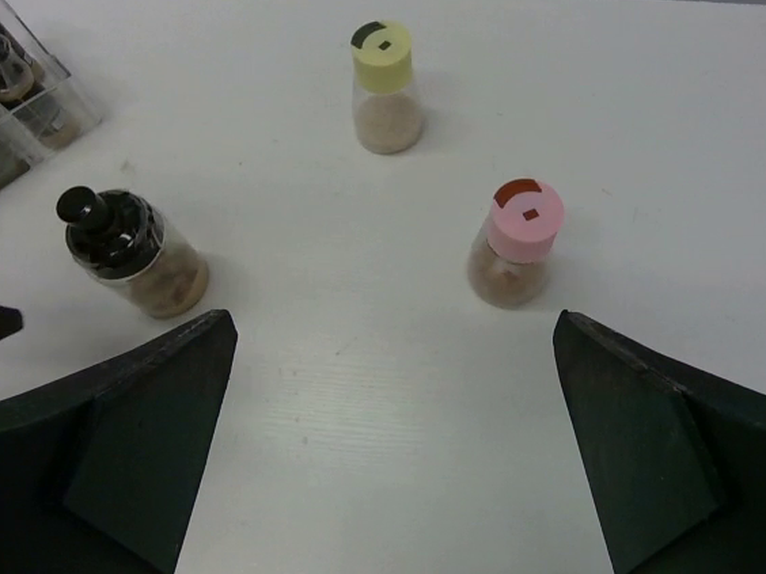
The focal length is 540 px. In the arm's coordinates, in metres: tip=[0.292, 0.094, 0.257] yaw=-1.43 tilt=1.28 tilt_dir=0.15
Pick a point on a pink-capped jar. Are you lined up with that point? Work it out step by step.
Pink-capped jar: at (518, 243)
Going straight down, the gripper lands at: (412, 422)
Gap right in the image ≈ 0.069 m
Gap up in the image ≈ 0.096 m
Image right, in the arm's axes = (cos(yaw), sin(yaw)) = (cos(-1.43), sin(-1.43)) = (0.140, -0.990)
Image up, in the arm's axes = (-sin(yaw), cos(yaw)) = (0.990, 0.140)
Move = gap right × image right + gap up × image up = 0.069 × (0.140, -0.990) + 0.096 × (0.990, 0.140) = (0.105, -0.055) m
Goal = tip + move = (0.292, 0.094) + (0.105, -0.055) = (0.397, 0.039) m
Length of the move = √(0.105² + (-0.055)²) = 0.119 m
Lined up (within 0.02 m)? 0.119 ≥ 0.02, so no
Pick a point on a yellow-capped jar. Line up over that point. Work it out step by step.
Yellow-capped jar: at (385, 86)
Going straight down, the gripper lands at: (412, 422)
Gap right in the image ≈ -0.016 m
Gap up in the image ≈ 0.239 m
Image right, in the arm's axes = (cos(yaw), sin(yaw)) = (cos(-1.43), sin(-1.43)) = (0.140, -0.990)
Image up, in the arm's axes = (-sin(yaw), cos(yaw)) = (0.990, 0.140)
Move = gap right × image right + gap up × image up = -0.016 × (0.140, -0.990) + 0.239 × (0.990, 0.140) = (0.234, 0.049) m
Goal = tip + move = (0.292, 0.094) + (0.234, 0.049) = (0.526, 0.143) m
Length of the move = √(0.234² + 0.049²) = 0.239 m
Lined up already (within 0.02 m)? 0.239 ≥ 0.02, so no
